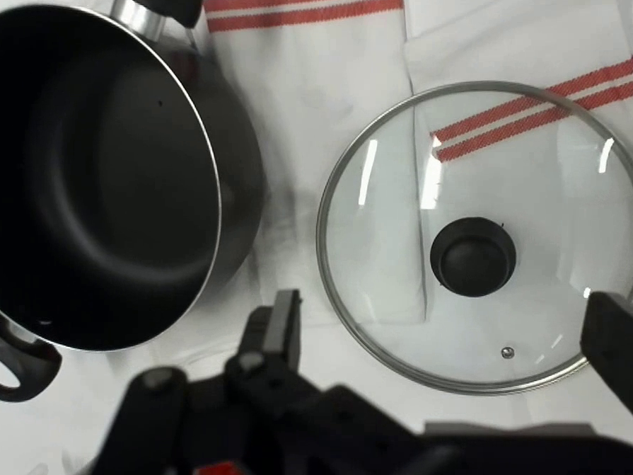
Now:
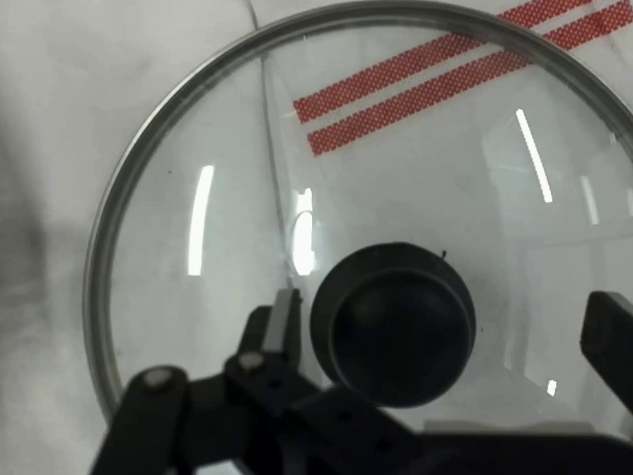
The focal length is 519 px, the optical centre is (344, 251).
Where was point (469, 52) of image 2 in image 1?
[534, 107]
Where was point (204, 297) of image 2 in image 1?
[374, 235]
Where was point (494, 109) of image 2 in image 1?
[548, 140]
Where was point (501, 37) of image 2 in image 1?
[554, 99]
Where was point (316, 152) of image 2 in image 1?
[441, 161]
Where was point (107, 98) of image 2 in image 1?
[330, 127]
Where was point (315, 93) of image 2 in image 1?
[442, 128]
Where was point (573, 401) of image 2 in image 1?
[573, 306]
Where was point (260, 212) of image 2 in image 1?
[407, 192]
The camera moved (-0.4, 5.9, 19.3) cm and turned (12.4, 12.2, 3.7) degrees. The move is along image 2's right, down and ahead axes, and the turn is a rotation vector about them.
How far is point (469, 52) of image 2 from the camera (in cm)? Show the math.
Same point in image 1: (534, 107)
Lens distortion: small
Corrected for the turn = (534, 107) rotated by (-12.4, -12.2, -3.7) degrees = (406, 220)
Shift in y = 220 - 52 = 168 px
Pixels from centre = 220 - 251 = -31 px
Depth = (focal length * move down - pixels from centre * move ahead) / shift = (519 * 5.9 - (-31) * 19.3) / 168 = (3062.1 - (-598.3)) / 168 = 3660.4 / 168 = 21.8 cm
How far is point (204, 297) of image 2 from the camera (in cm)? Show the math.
Same point in image 1: (374, 235)
Lens distortion: small
Corrected for the turn = (374, 235) rotated by (-12.4, -12.2, -3.7) degrees = (265, 351)
Shift in x = 265 - 204 = 61 px
Pixels from centre = 265 - 344 = -79 px
Depth = (focal length * move right - pixels from centre * move ahead) / shift = (519 * (-0.4) - (-79) * 19.3) / 61 = (-207.6 - (-1524.7)) / 61 = 1317.1 / 61 = 21.6 cm
